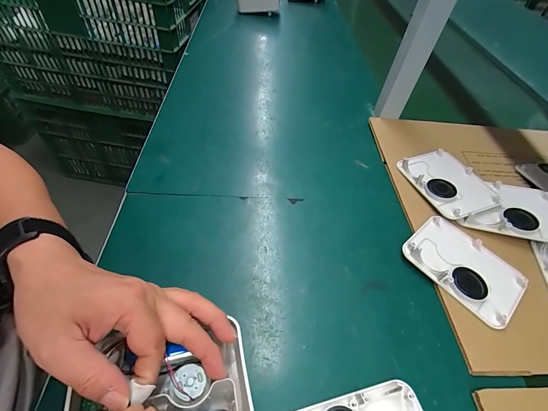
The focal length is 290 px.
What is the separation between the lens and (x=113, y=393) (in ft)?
0.615

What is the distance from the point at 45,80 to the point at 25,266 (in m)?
1.076

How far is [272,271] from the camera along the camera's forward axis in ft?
1.109

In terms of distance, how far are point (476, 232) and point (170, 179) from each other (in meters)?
0.427

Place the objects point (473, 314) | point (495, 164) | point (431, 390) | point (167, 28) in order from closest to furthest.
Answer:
1. point (431, 390)
2. point (473, 314)
3. point (495, 164)
4. point (167, 28)

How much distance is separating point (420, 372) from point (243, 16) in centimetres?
99.6

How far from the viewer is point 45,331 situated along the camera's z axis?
7.25 inches

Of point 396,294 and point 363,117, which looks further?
point 363,117

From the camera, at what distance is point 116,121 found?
42.25 inches

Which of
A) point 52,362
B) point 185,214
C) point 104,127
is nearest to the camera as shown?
point 52,362

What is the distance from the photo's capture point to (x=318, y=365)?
278 mm

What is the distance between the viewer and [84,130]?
113.0cm

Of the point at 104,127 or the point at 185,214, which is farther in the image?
the point at 104,127

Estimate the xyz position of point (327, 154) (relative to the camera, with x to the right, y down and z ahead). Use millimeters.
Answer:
(86, -83, 472)

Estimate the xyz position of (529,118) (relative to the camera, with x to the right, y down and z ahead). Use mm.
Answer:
(693, -236, 787)

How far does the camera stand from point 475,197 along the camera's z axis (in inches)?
16.20

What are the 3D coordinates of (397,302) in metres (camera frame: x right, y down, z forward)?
(0.138, 0.108, 0.324)

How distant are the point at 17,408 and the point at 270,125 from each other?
467mm

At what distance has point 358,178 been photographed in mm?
444

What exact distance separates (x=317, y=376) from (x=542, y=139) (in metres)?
0.625

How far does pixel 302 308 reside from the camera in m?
0.314

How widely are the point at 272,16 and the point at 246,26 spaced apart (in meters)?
0.089

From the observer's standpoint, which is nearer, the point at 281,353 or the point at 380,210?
the point at 281,353
